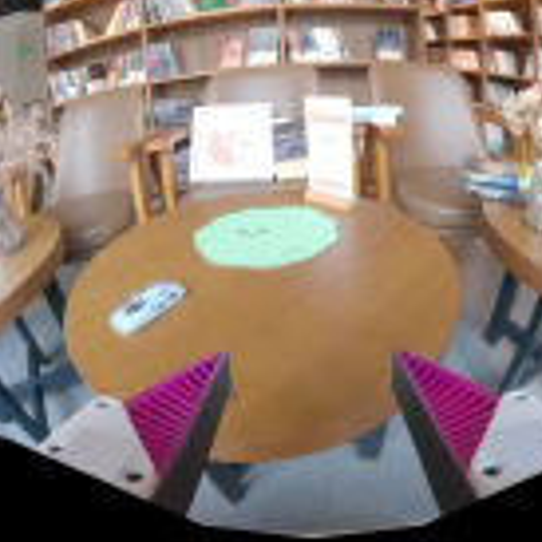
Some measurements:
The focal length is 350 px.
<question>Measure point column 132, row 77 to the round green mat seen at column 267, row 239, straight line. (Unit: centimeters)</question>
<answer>198.6 centimeters.</answer>
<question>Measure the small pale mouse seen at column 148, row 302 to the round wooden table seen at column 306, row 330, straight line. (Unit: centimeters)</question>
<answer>20.7 centimeters.</answer>
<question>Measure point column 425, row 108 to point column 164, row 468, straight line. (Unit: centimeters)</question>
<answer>139.2 centimeters.</answer>
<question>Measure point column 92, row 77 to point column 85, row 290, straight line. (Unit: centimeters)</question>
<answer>214.0 centimeters.</answer>
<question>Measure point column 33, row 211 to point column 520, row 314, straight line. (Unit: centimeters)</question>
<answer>203.9 centimeters.</answer>
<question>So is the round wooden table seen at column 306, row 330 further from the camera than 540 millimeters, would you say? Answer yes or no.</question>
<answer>No.</answer>
